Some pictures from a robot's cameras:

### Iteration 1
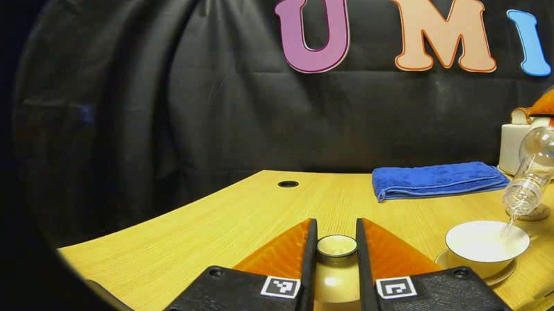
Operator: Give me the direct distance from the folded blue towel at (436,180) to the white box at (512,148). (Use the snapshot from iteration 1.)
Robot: 0.264 m

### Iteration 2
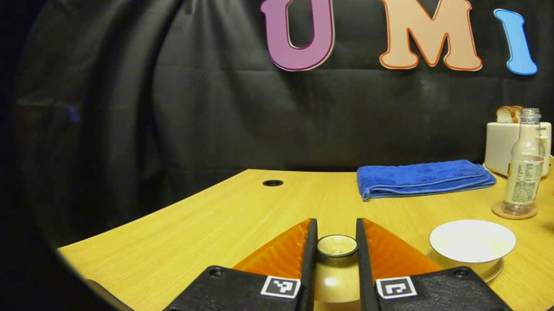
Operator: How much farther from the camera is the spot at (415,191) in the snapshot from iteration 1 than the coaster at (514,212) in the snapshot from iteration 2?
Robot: 0.228 m
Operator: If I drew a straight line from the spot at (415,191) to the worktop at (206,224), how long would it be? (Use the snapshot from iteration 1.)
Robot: 0.419 m
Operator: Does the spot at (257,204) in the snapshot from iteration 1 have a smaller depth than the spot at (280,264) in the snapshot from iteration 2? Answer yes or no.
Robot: No
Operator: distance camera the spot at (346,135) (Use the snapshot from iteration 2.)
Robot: 0.638 m
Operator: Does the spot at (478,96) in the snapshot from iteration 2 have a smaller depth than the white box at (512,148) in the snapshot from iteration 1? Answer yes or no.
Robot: No
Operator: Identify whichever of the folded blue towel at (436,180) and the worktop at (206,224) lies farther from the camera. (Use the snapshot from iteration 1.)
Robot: The folded blue towel
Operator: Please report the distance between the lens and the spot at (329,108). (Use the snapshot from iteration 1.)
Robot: 0.652 m
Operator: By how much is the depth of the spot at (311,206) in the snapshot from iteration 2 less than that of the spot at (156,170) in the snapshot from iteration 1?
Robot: 0.147 m
